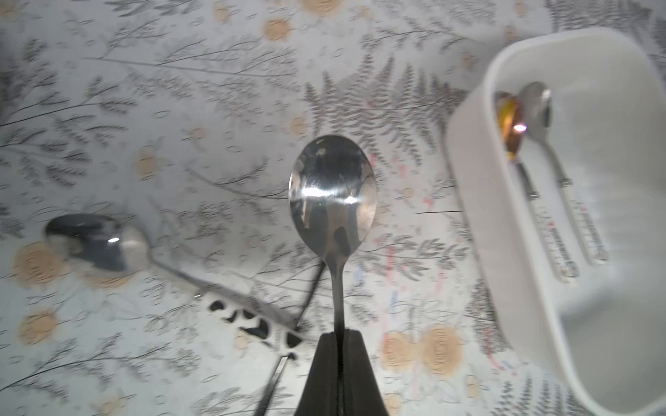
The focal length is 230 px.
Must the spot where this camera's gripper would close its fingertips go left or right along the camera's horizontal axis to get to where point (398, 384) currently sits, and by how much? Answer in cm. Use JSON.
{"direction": "right", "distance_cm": 4.9}

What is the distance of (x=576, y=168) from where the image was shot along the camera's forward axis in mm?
233

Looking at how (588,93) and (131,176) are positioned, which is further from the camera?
(588,93)

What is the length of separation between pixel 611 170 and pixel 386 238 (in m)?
0.218

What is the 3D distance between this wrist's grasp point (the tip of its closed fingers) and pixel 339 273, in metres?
0.026

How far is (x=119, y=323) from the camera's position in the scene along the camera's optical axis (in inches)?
6.36

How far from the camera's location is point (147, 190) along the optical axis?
0.565 ft

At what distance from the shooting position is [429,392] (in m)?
0.194

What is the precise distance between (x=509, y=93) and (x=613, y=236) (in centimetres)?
16.4

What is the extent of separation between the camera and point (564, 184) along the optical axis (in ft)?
0.743

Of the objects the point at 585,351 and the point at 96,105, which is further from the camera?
the point at 585,351

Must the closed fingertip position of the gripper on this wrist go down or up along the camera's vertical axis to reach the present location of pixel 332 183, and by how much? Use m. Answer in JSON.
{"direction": "up", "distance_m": 0.060}

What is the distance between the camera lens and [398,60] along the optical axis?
0.218 meters

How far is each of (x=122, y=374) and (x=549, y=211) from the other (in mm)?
373

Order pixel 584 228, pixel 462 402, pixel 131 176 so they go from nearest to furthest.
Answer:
pixel 131 176, pixel 462 402, pixel 584 228

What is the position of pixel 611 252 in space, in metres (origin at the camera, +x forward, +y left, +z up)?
(0.227, -0.267, -0.040)

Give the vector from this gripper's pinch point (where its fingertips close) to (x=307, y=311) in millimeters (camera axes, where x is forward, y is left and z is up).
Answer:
(88, 23, -24)

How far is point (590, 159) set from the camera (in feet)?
0.744

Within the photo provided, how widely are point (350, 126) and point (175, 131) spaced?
0.455 ft

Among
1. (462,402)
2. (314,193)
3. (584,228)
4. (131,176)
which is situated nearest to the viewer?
(314,193)

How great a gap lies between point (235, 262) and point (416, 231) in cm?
15.1

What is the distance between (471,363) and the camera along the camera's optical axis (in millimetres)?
203

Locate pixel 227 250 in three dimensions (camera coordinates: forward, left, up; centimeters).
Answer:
(17.8, 8.4, -3.0)

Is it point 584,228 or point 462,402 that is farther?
point 584,228

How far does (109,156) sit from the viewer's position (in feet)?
0.558

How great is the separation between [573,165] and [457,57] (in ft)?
0.506

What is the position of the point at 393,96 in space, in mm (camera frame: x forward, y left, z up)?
(213, -51, 96)
